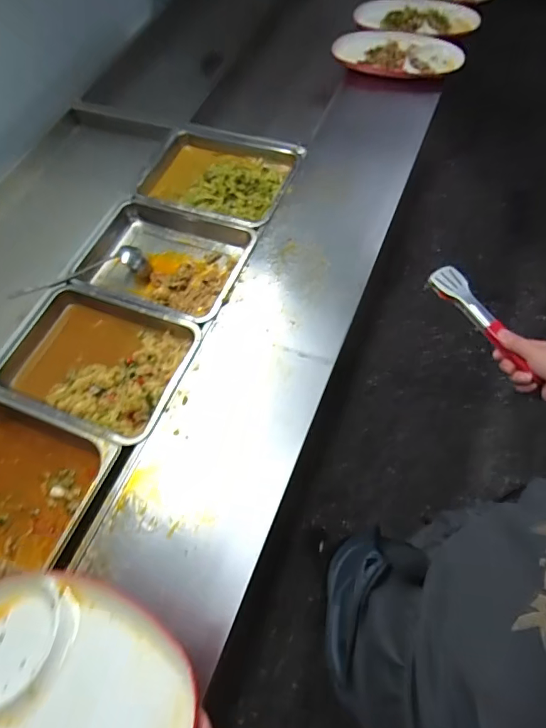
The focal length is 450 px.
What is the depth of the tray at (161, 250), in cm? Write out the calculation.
Endpoints: (101, 233), (236, 282)
True size ≈ 30.9 cm
Apparent size = √((236 - 101)² + (282 - 233)²) = 144 px
Distance = focal length × true size / apparent size = 450 × 30.9 / 144 = 96.6 cm
